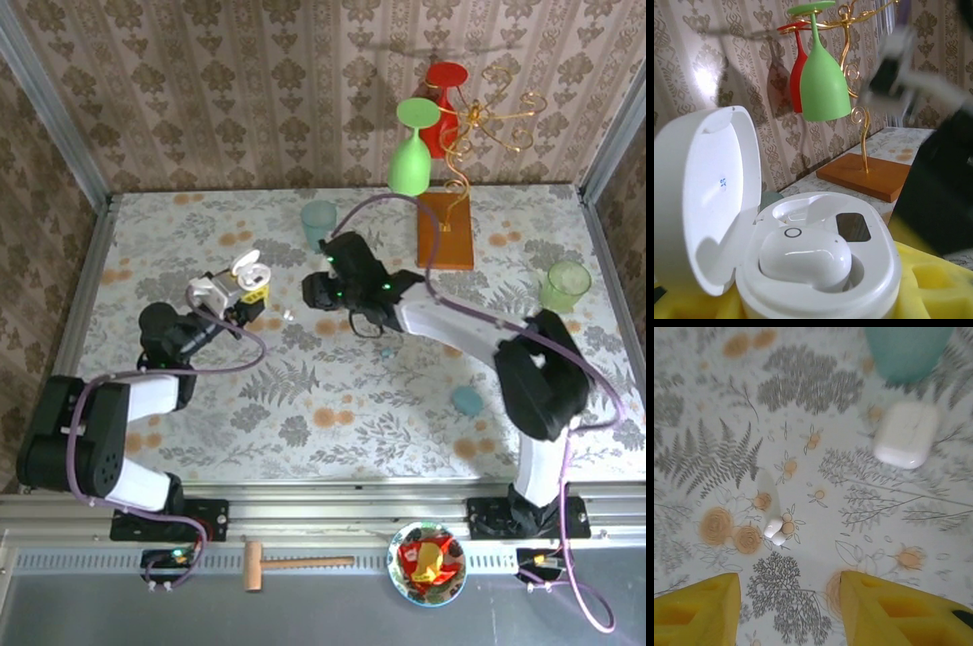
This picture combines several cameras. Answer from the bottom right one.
Operator: Any idea how wide the closed white case at pixel (907, 435) is? Don't use digits.
Robot: four centimetres
Operator: How far does the closed white case at pixel (907, 435) lie from the point of view of this shot? Don't use digits.
Robot: twenty-one centimetres
